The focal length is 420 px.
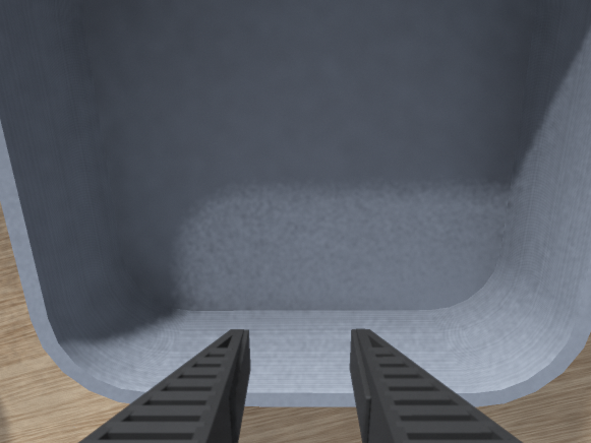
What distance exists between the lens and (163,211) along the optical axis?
0.225 meters

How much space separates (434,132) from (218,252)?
0.130m

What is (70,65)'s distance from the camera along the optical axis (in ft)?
0.614

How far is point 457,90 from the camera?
201mm

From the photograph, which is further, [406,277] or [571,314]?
[406,277]

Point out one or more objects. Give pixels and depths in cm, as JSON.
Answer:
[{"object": "bin", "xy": [307, 176], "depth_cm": 21.6}]

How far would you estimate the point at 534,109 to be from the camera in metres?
0.191

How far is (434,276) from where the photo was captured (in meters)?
0.231

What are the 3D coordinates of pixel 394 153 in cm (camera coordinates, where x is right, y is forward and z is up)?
(5.0, 21.1, 3.4)

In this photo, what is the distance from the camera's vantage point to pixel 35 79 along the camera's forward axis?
0.535 ft

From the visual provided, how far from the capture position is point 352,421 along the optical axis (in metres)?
0.267

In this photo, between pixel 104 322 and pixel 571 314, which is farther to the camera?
pixel 104 322

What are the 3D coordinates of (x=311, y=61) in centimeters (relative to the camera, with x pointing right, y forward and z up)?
(0.8, 20.0, 7.6)

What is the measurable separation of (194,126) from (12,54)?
7.9 centimetres

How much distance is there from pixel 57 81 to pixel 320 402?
17.5cm

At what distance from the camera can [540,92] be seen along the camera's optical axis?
0.186m

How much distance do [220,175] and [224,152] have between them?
0.012m

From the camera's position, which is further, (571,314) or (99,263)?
(99,263)
